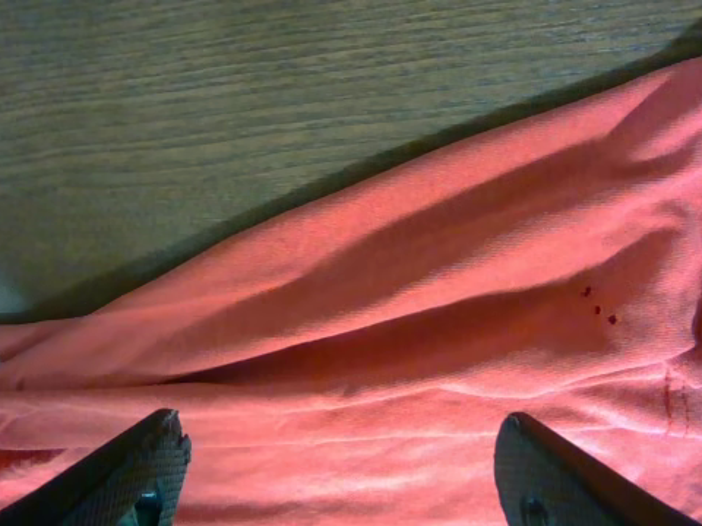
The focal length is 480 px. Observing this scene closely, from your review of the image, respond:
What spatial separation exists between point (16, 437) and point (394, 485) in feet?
0.624

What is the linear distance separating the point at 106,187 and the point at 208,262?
2.14 inches

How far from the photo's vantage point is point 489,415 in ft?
0.696

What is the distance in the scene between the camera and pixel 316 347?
0.212m

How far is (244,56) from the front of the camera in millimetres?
172

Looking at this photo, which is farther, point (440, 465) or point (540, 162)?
point (440, 465)

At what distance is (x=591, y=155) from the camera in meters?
0.167

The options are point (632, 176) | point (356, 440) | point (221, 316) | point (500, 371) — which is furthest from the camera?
point (356, 440)

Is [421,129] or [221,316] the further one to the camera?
[221,316]

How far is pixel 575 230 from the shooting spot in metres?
0.175

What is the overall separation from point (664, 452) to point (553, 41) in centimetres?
18.2

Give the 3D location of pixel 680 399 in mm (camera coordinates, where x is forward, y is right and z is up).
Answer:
(198, 137, -57)

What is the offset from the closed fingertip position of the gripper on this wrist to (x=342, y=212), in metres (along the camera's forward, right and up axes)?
(0.092, -0.001, 0.054)

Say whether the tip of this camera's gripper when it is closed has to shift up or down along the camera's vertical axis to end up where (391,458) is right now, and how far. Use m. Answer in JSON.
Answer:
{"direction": "down", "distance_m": 0.063}

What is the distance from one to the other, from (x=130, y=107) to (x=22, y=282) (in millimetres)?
111

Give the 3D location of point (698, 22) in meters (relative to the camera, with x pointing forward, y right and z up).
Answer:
(0.149, 0.108, 0.075)

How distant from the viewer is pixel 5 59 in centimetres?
18.4

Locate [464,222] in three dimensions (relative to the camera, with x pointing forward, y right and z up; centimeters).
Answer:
(18.2, 4.3, 1.5)

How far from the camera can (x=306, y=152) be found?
7.18 inches

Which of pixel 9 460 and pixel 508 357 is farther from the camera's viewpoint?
pixel 9 460

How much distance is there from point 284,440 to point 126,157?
14.8 centimetres

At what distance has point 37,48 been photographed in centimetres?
18.1

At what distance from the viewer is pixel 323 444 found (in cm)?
23.7

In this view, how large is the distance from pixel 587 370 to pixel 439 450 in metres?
0.084

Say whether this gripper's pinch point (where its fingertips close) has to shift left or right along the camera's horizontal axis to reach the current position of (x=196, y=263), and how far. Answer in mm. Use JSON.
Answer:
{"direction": "left", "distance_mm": 65}

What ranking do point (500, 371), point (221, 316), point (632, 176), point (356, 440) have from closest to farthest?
point (632, 176) → point (500, 371) → point (221, 316) → point (356, 440)

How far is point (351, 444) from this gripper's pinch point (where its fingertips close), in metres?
0.152
